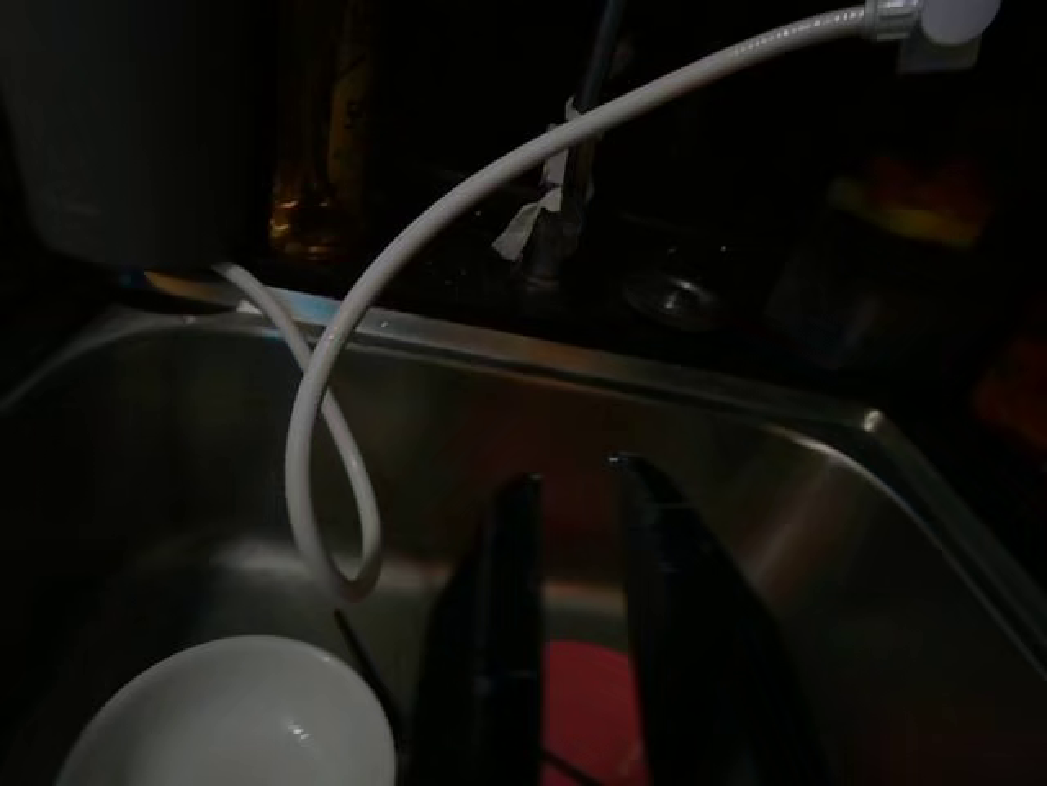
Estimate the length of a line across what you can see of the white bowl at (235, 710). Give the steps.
True span ≈ 14.0 cm
Edge pixels: (98, 710), (381, 710)
Apparent span = 381 - 98 = 283 px
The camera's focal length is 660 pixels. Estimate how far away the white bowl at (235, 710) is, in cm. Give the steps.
Distance = focal length × true span / apparent span = 660 × 14.0 / 283 = 32.7 cm
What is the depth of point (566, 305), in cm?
44.7
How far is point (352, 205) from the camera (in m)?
0.401
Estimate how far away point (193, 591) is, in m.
0.416
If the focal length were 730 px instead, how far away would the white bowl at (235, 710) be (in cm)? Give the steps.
Distance = focal length × true span / apparent span = 730 × 14.0 / 283 = 36.1 cm
